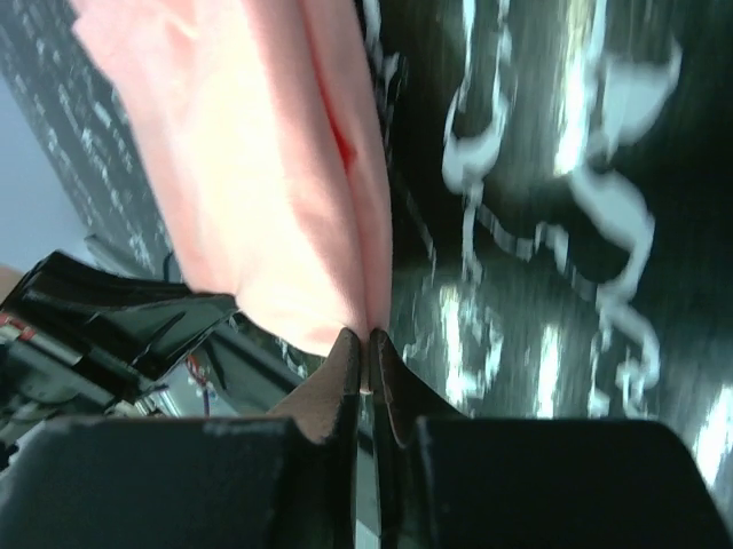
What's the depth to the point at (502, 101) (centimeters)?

12.3 centimeters

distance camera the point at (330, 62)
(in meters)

0.141 meters

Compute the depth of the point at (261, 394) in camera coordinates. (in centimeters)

42.1 centimeters

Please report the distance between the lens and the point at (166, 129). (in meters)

0.237 meters

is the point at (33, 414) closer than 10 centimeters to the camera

no

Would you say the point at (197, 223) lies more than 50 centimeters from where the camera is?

no

